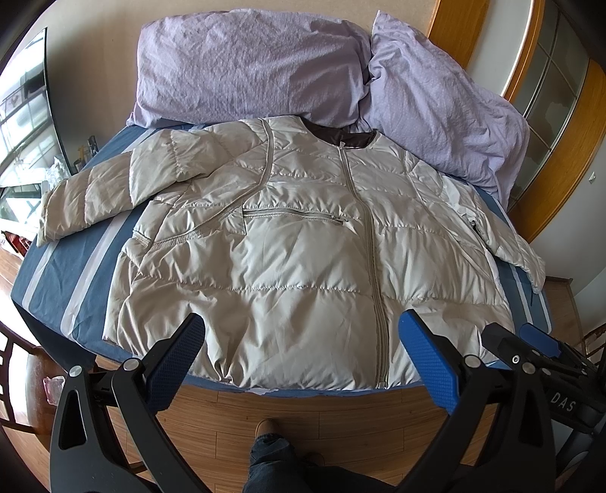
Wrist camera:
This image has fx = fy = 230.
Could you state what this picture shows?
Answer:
The picture shows a pale quilted jacket laid flat on a bed, viewed from above a pair of gripper jaws.
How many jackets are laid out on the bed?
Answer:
There is one jacket laid out on the bed.
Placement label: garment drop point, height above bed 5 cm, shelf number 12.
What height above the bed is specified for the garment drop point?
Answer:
The specified height above the bed is 5 cm.
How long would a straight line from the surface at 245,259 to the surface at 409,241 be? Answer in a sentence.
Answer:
The distance from the surface at 245,259 to the surface at 409,241 is 19.9 centimetres.
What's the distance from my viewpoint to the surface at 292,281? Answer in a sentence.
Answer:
The image puts the surface at 292,281 at a depth of 21.7 centimetres.
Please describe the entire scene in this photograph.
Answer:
A light beige quilted jacket is spread out on a bed with a blue striped cover, and lavender pillows rest behind it. Two black gripper arms with blue pads extend into the foreground above a wooden floor. A person's leg and shoe are visible at the bottom of the view.
